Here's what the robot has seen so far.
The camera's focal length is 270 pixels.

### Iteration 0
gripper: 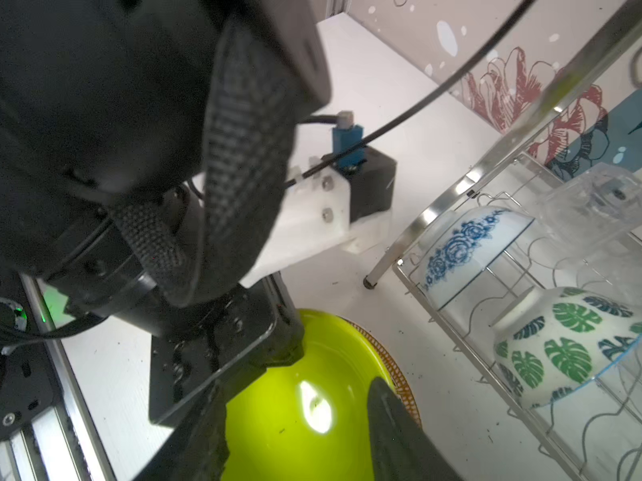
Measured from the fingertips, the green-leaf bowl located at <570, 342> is 228 mm away.
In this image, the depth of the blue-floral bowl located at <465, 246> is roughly 227 mm.

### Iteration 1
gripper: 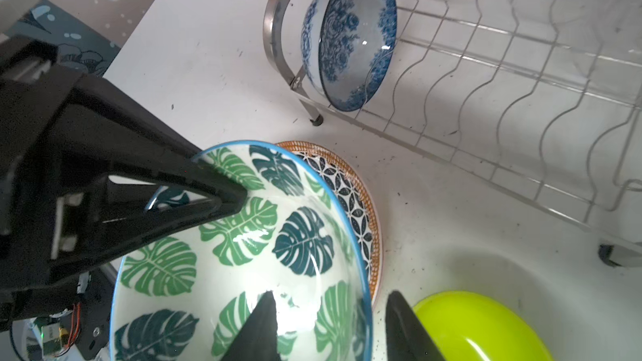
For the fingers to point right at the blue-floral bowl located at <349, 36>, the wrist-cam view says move up.
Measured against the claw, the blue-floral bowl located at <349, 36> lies right.
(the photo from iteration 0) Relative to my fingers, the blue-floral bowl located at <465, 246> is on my right.
